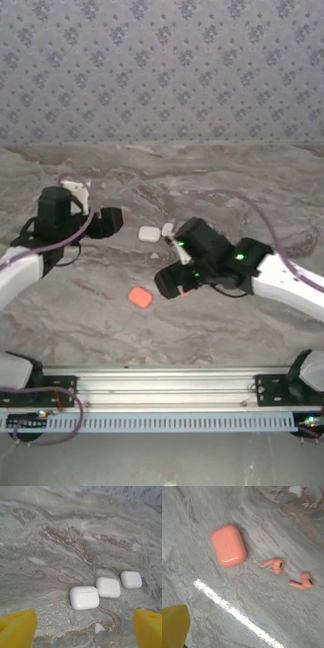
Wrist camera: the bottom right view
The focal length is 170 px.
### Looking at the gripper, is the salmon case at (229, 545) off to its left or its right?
To center on the salmon case at (229, 545), the arm must translate left.

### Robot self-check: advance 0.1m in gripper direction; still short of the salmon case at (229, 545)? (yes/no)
Yes

